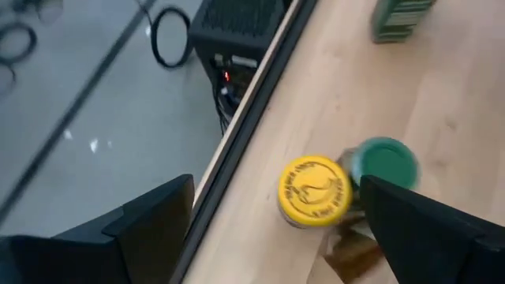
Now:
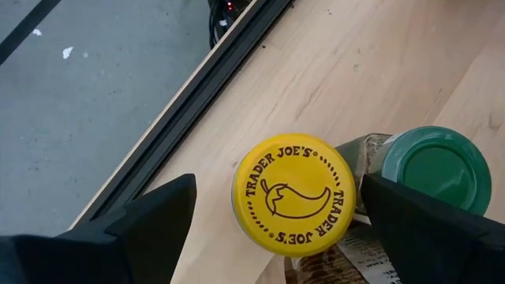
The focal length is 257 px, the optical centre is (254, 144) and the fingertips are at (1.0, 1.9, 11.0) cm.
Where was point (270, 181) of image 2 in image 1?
[298, 186]
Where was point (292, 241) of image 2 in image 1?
[322, 214]
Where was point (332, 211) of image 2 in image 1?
[338, 191]
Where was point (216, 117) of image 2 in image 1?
[247, 166]
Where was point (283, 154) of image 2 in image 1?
[300, 169]
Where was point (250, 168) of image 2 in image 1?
[284, 183]
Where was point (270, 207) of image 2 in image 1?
[303, 200]
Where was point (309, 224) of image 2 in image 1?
[328, 202]
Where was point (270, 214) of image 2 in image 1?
[304, 204]
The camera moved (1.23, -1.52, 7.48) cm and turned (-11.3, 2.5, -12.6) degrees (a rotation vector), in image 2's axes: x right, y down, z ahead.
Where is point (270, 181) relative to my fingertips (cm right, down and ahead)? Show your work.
Same point in image 1: (298, 186)
Lens distortion: small
With the camera's turn undone = (298, 186) rotated by (11.3, -2.5, 12.6) degrees = (282, 142)
Parallax in y = 142 - 181 = -39 px
Pixels from centre = 142 - 144 = -2 px
Depth = (focal length * move down - pixels from centre * move ahead) / parallax = (257 * (-1.52) - (-2) * 7.48) / (-39) = (-390.64 - (-14.96)) / (-39) = -375.68 / (-39) = 9.6 cm
Right of the camera = (x - centre x) * depth / focal length = (270 - 254) * 9.6 / 257 = 0.6 cm
Down from the camera = (y - centre y) * depth / focal length = (181 - 144) * 9.6 / 257 = 1.4 cm
From the fingertips = (right, down, depth) - fingertips = (0.6, 1.4, 9.6) - (1.0, 1.9, 11.0) = (-0.4, -0.5, -1.4) cm
Between the fingers? yes
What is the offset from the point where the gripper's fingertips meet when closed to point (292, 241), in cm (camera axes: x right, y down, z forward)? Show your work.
Same point in image 1: (322, 214)
Lens distortion: small
With the camera's turn undone = (322, 214) rotated by (11.3, -2.5, 12.6) degrees = (297, 173)
Parallax in y = 173 - 241 = -68 px
Pixels from centre = 173 - 144 = 29 px
Depth = (focal length * move down - pixels from centre * move ahead) / parallax = (257 * (-1.52) - 29 * 7.48) / (-68) = (-390.64 - 216.92) / (-68) = -607.56 / (-68) = 8.9 cm
Right of the camera = (x - centre x) * depth / focal length = (292 - 254) * 8.9 / 257 = 1.3 cm
Down from the camera = (y - centre y) * depth / focal length = (241 - 144) * 8.9 / 257 = 3.4 cm
From the fingertips = (right, down, depth) - fingertips = (1.3, 3.4, 8.9) - (1.0, 1.9, 11.0) = (0.3, 1.5, -2.1) cm
Between the fingers? yes
